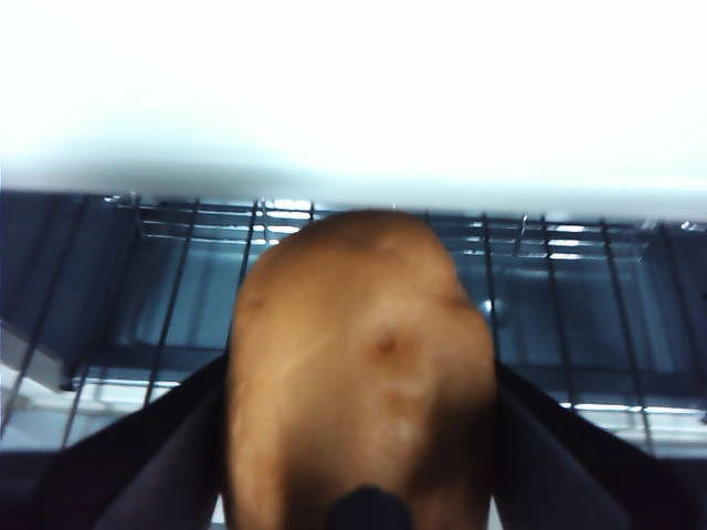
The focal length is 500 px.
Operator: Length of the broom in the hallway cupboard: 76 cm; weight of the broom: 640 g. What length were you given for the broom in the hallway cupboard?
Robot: 76 cm
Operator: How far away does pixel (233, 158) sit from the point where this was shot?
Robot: 3.3 in
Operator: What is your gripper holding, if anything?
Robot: A brown, potato-like object
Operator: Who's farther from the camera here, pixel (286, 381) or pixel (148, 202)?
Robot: pixel (148, 202)
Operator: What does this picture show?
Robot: It shows a brown, potato-like object held up close by a dark gripper in front of a wire rack.
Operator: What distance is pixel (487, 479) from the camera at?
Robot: 3.8 in
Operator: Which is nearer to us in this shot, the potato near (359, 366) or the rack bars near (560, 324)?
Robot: the potato
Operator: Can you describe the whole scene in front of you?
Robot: A brown, potato-like object fills the lower middle of the view, close to the camera and held between dark gripper fingers. Behind it are the thin dark bars of a wire rack, with a bluish-grey area beyond them. A bright white, blurry surface runs across the top.
